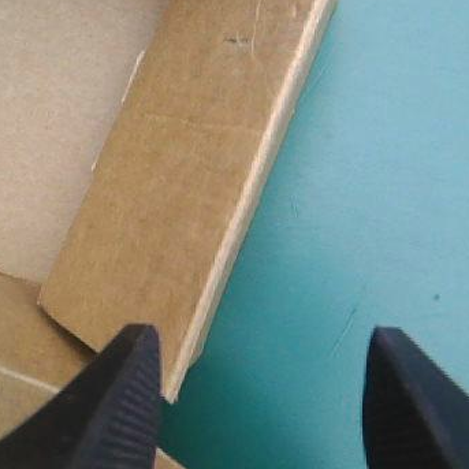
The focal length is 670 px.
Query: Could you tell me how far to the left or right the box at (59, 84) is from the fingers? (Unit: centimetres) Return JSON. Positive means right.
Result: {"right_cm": -9.2}
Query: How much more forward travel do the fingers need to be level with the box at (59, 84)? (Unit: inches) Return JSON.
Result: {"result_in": 8.2}
